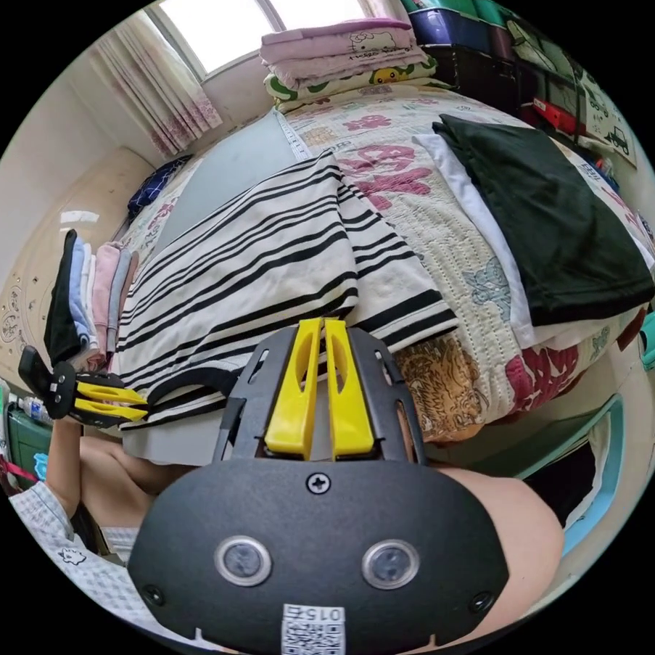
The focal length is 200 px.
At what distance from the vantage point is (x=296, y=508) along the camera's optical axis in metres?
0.038

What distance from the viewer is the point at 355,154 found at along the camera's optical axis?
0.349 m

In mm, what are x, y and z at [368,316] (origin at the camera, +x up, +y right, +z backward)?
(10, 39, -191)

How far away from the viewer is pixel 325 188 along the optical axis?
0.882 feet

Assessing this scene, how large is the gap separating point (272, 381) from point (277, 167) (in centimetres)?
52.1

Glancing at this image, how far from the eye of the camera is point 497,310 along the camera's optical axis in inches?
7.10

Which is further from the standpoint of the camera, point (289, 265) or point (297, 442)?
point (289, 265)

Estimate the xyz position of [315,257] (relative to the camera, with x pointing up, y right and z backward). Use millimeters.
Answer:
(77, -12, -216)

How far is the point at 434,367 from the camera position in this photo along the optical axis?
0.604ft

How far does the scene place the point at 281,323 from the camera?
0.208 metres

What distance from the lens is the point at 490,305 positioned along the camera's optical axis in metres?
0.184

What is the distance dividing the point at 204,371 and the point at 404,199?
0.371 m

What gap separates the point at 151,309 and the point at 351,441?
41.7cm

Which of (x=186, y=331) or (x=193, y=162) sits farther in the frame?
(x=193, y=162)

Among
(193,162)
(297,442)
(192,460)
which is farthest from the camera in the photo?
(193,162)

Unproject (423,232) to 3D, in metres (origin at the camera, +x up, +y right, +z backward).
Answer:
(0.123, 0.126, -0.234)

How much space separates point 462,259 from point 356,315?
150 mm

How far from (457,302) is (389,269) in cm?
8.1

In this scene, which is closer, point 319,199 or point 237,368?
point 237,368

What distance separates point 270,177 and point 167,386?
1.265ft

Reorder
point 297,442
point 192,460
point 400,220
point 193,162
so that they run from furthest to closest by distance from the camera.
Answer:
1. point 193,162
2. point 400,220
3. point 192,460
4. point 297,442

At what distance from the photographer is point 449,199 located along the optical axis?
24.5 cm

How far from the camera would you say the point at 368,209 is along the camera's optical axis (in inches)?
10.35
